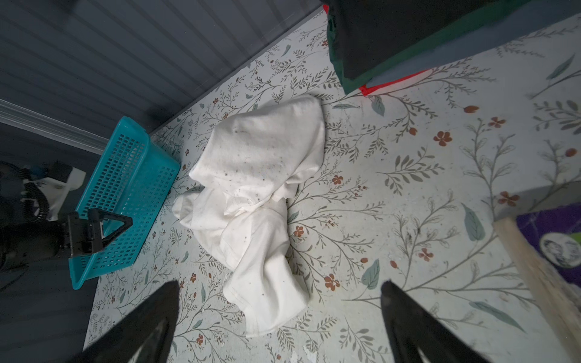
what's the side-to-side gap from the fingers to the crumpled off-white t-shirt near <260, 176>
(Unit: m) Just the number. Positive means left. +0.025
